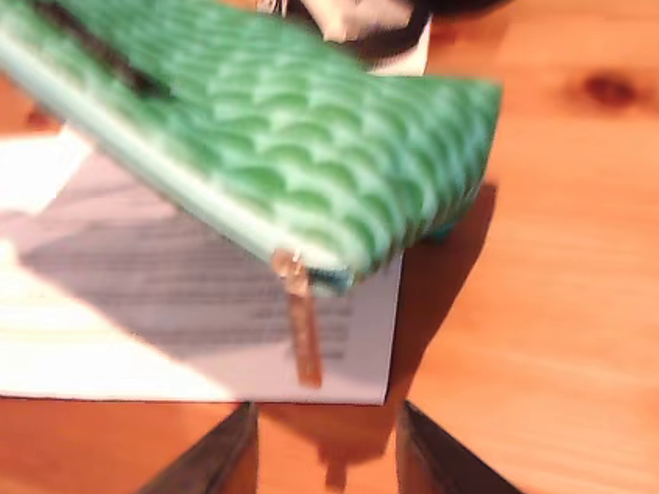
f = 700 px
> What's farther from the viewpoint: the surface at (371, 203) or the surface at (19, 197)?
surface at (19, 197)
> Is the surface at (650, 482) nearer the camera than the surface at (214, 357), or is it the reverse?
surface at (650, 482)
> What is the direct line distance between the surface at (27, 198) and the zip bag @ (274, 134) (cm)? Digits only.
22.5
> Is the zip bag @ (274, 134) nearer the camera than the surface at (27, 198), or is it the reverse?
zip bag @ (274, 134)
> Estimate the distance between the camera and the surface at (379, 229). Answer in cm. Digits only.
17.3
